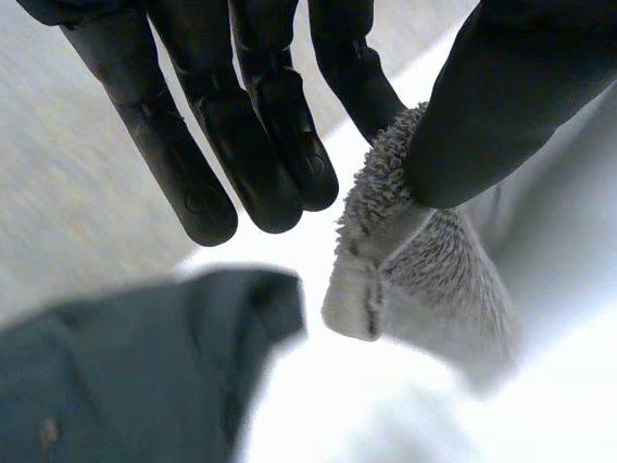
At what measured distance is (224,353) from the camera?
0.346 m

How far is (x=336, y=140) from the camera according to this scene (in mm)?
758

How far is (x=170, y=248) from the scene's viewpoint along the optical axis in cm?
71.9

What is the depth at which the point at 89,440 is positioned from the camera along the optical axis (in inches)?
11.75

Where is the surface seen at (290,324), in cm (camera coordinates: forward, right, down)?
(40.1, -1.7, 8.7)

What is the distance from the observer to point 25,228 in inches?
24.53

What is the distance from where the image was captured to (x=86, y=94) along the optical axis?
2.033 ft

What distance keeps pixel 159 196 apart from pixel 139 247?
8.9 centimetres

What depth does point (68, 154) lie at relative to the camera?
2.055 ft

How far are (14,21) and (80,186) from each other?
22.4 cm

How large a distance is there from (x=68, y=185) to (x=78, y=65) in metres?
0.169

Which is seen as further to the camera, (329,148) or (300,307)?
(329,148)

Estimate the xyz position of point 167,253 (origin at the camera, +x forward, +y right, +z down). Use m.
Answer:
(0.719, -0.234, 0.037)

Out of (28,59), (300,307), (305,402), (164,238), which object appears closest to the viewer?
(305,402)

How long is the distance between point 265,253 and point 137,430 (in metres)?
0.294

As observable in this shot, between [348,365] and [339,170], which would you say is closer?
[348,365]

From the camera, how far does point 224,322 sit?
36.0 centimetres
